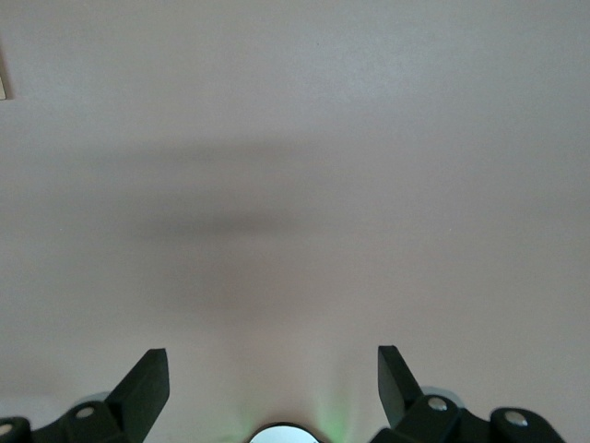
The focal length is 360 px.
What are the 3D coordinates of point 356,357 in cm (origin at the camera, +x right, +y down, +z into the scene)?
(10.5, 23.9, 63.3)

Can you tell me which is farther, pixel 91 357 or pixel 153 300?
pixel 91 357

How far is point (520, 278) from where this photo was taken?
0.575 metres

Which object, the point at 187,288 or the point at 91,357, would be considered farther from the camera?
the point at 91,357

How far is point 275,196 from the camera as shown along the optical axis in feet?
1.768

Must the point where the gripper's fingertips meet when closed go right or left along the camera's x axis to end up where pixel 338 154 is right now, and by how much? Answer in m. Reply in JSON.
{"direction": "right", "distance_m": 0.071}

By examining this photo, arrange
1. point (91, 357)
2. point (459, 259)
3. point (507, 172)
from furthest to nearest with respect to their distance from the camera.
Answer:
point (91, 357) → point (459, 259) → point (507, 172)

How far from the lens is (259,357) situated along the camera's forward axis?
0.636 meters

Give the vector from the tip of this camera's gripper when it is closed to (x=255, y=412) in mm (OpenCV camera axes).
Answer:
(-69, 302, 515)

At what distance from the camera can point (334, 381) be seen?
2.135 ft

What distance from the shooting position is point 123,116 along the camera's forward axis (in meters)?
0.505

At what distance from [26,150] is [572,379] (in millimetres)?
986

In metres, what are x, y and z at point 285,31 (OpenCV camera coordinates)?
(-0.016, -0.251, 0.466)

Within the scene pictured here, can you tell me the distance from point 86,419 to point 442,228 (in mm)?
534

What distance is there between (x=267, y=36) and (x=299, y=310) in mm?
418

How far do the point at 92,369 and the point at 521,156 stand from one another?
0.805 meters

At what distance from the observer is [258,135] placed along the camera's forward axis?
510 mm

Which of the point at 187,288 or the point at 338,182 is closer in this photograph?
the point at 338,182

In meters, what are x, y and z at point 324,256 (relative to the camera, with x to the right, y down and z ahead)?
(0.044, 0.053, 0.569)

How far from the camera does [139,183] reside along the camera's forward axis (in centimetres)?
53.6

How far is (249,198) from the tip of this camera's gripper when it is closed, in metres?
0.394

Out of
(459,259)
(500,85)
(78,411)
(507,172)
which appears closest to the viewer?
(78,411)

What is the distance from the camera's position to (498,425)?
0.093 meters

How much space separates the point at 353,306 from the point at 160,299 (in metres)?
0.325

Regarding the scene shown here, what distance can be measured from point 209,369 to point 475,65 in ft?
2.117

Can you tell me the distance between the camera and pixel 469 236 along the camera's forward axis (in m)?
0.553

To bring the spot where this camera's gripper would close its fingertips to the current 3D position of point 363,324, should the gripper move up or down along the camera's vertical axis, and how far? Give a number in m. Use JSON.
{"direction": "down", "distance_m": 0.114}
